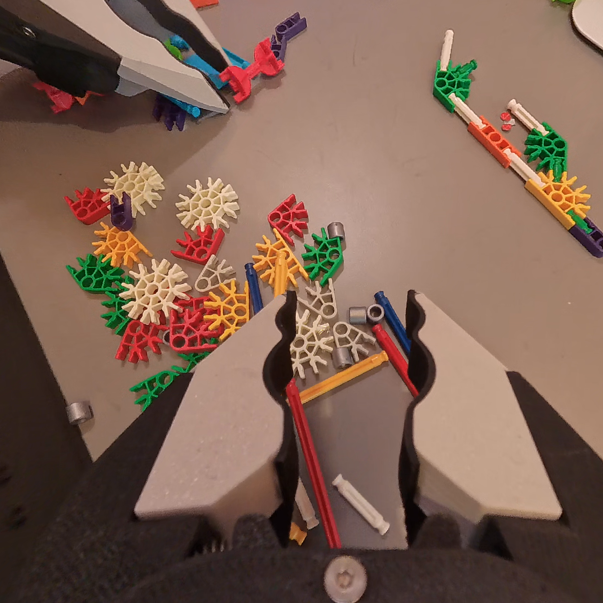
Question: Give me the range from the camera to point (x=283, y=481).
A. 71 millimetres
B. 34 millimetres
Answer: A

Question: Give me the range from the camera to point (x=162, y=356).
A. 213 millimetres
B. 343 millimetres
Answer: A

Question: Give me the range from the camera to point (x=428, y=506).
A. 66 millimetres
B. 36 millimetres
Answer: A

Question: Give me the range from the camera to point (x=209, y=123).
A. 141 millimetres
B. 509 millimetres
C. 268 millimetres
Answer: C

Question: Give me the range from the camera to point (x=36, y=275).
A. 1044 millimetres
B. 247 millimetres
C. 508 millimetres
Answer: B

